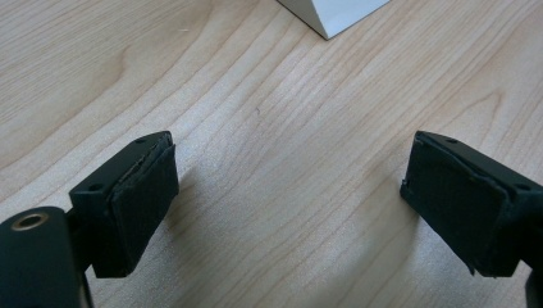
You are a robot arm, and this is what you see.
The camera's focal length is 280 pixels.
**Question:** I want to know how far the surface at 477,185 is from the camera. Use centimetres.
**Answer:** ~6.6cm

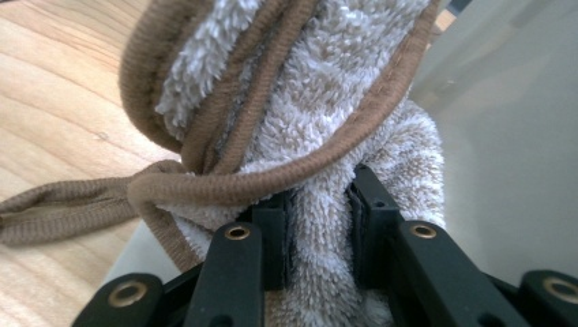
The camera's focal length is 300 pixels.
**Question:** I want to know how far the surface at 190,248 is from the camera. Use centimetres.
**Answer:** ~8.2cm

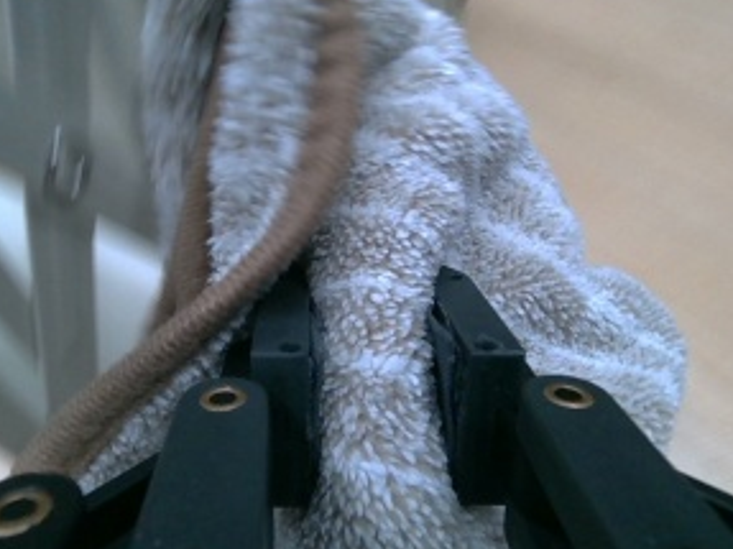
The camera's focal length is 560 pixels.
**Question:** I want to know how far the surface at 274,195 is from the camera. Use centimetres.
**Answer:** ~9.1cm

